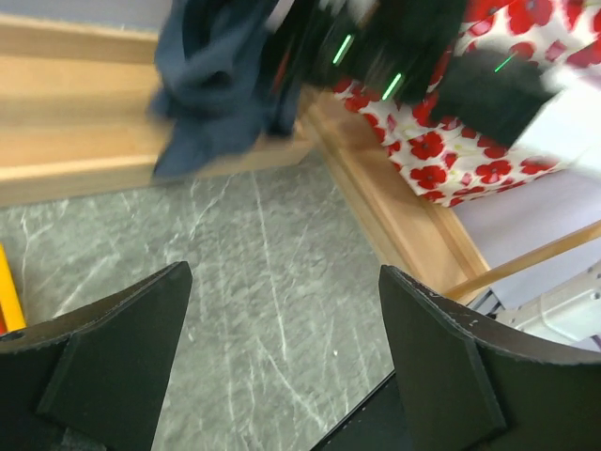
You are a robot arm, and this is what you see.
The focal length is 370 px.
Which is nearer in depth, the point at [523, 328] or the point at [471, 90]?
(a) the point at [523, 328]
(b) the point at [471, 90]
b
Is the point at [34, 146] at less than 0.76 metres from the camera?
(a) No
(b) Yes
b
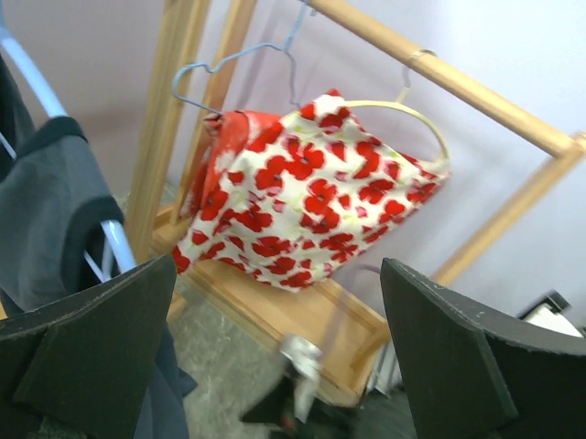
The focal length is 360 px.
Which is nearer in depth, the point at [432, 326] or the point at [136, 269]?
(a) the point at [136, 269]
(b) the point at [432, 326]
b
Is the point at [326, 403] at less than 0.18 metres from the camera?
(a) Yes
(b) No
b
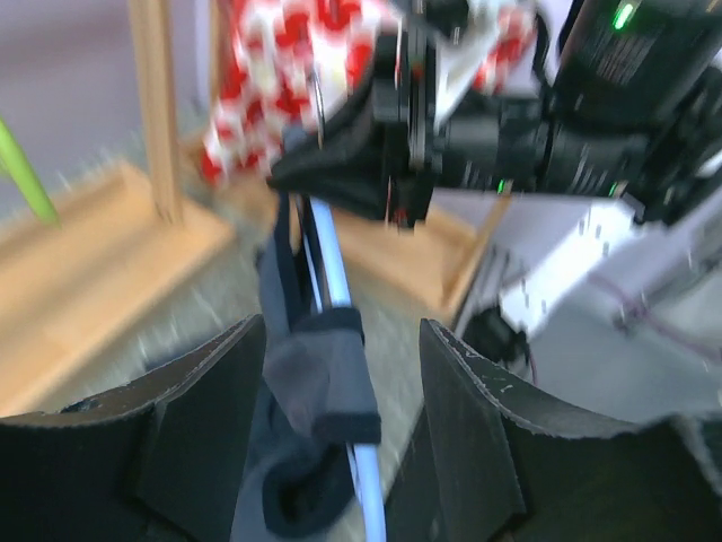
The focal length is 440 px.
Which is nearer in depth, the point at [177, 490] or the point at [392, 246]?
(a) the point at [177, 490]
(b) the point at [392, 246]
a
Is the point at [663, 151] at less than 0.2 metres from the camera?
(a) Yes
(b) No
b
